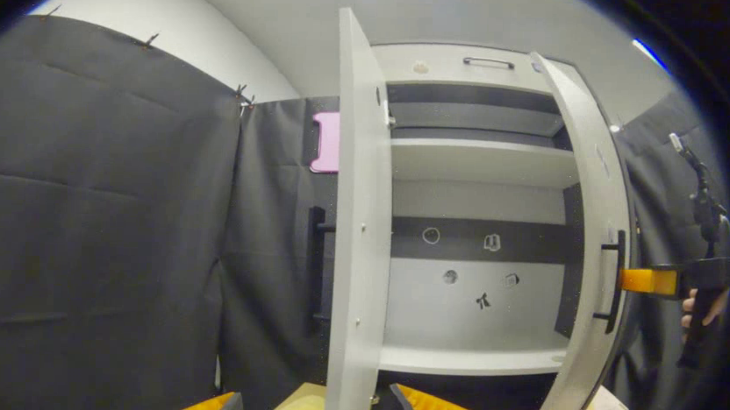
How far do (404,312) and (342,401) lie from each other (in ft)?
1.774

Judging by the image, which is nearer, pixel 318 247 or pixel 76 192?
pixel 76 192

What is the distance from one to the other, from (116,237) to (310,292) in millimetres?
708

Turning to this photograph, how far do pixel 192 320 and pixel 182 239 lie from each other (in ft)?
1.128

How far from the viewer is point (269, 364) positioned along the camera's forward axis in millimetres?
870

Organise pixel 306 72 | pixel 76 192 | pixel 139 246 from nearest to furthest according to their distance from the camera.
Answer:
pixel 76 192 < pixel 139 246 < pixel 306 72

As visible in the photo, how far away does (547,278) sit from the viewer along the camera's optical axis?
2.132ft

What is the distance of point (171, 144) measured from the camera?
840 millimetres

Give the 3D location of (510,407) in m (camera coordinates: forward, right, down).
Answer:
(0.485, 0.438, 0.560)

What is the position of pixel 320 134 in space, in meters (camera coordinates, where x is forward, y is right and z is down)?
(1.214, -0.183, -0.363)

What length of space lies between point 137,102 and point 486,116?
1.096 m

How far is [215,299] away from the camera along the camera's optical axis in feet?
3.012

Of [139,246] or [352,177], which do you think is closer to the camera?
[352,177]

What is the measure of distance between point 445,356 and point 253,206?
931 mm

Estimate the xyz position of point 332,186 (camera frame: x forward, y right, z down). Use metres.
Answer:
(1.131, -0.130, -0.088)

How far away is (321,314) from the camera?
0.940 m

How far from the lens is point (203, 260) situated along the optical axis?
2.945 ft

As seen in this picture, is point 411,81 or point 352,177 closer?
point 352,177

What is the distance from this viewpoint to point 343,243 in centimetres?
23.8

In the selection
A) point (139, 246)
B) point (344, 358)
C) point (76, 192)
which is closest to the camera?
point (344, 358)

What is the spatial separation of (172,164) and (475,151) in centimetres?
95.4

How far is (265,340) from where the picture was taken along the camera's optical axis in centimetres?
90.9

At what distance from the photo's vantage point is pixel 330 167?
115.9cm
